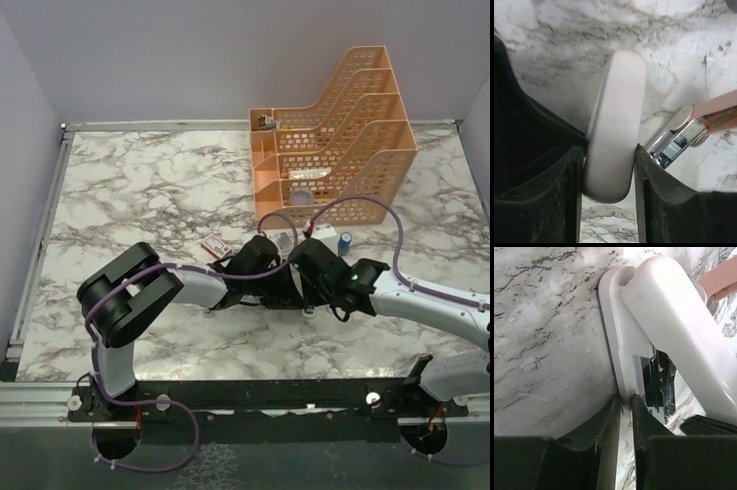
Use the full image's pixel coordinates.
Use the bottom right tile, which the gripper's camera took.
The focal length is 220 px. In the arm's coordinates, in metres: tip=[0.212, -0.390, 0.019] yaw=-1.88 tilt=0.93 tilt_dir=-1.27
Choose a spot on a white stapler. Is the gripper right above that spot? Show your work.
White stapler: pixel (683, 333)
Where the gripper would land: (618, 395)
Offset right in the picture: about -0.008 m (as if seen from straight overhead; perspective puts the point's pixel right of the landing spot)
Offset up in the picture: about 0.053 m
Picture right, in the arm's axes = (cos(yaw), sin(yaw)) = (cos(-1.88), sin(-1.88)) = (-0.304, -0.953)
Picture up, in the arm's axes = (-sin(yaw), cos(yaw)) = (0.953, -0.304)
Move = offset right * picture right + offset up * picture up = -0.008 * (-0.304, -0.953) + 0.053 * (0.953, -0.304) = (0.053, -0.008) m
Goal = tip + move = (0.212, -0.390) + (0.053, -0.008) = (0.265, -0.398) m
Distance to move = sqrt(0.053^2 + (-0.008)^2) = 0.054 m
Lined up (within 0.02 m)? 0.054 >= 0.02, so no
